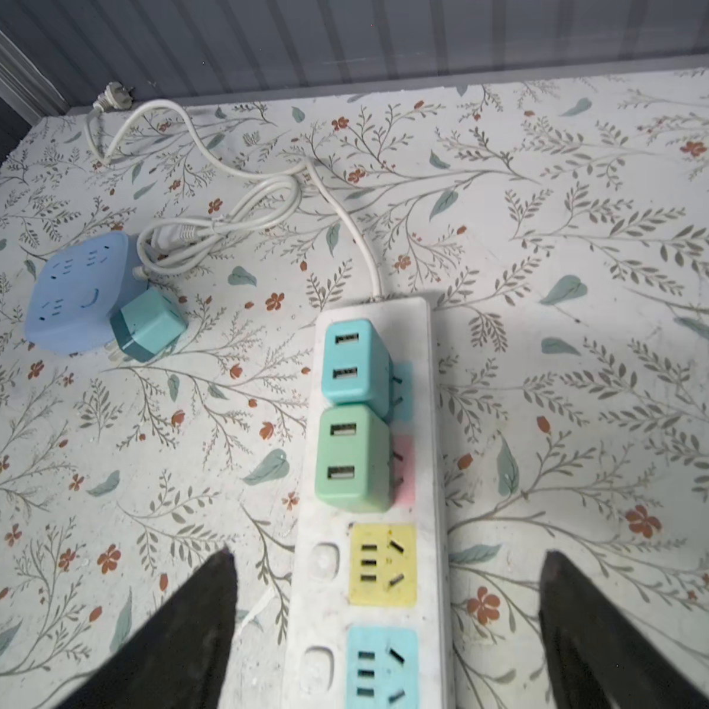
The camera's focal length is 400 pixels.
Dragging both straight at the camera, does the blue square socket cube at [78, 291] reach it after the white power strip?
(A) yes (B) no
(A) yes
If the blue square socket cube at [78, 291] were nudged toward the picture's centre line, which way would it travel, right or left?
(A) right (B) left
(A) right
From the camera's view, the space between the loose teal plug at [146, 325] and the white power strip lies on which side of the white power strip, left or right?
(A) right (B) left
(B) left
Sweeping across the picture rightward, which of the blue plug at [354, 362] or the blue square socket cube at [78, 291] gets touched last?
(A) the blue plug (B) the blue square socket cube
(A) the blue plug
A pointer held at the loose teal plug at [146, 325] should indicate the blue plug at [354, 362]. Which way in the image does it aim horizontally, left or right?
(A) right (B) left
(A) right
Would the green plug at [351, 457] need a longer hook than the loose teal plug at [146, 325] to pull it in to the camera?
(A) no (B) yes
(A) no
